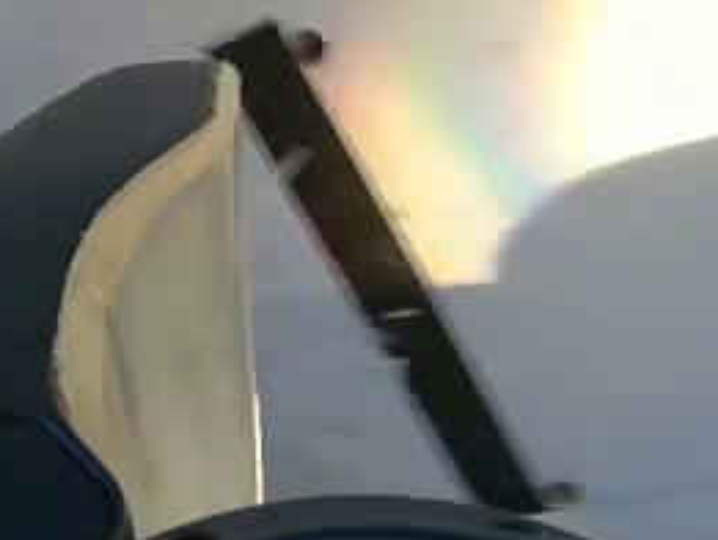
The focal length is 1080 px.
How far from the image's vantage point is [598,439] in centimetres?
28.5

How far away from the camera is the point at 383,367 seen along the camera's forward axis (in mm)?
290

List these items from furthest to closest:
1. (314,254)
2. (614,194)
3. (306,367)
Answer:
1. (306,367)
2. (314,254)
3. (614,194)

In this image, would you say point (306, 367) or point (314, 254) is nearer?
point (314, 254)

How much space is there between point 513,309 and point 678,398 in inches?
1.74

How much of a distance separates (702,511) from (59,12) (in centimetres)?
20.5

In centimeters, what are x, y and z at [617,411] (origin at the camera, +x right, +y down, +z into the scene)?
(6.3, 3.4, 27.9)

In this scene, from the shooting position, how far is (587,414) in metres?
0.282

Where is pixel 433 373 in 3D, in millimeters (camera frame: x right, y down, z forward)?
(19, 26, 286)

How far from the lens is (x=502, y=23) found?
23.2 cm

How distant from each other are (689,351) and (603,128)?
6.0 cm

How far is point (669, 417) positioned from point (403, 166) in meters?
0.090

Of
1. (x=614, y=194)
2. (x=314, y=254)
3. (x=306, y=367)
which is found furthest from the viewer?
(x=306, y=367)

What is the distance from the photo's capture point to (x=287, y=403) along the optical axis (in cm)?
30.5

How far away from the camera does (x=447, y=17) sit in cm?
23.4

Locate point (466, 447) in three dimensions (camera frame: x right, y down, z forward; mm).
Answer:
(28, 47, 297)

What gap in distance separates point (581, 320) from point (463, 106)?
6.1cm

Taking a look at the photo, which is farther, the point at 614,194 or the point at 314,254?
the point at 314,254

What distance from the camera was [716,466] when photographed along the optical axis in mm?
281

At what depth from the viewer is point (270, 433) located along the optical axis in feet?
1.024

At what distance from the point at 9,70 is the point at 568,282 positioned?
0.149m

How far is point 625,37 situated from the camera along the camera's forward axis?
8.95 inches
